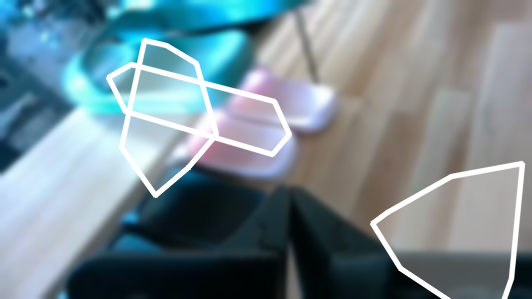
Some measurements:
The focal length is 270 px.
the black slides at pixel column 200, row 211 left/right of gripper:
left
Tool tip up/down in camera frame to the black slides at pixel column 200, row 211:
down
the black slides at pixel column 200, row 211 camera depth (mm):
326
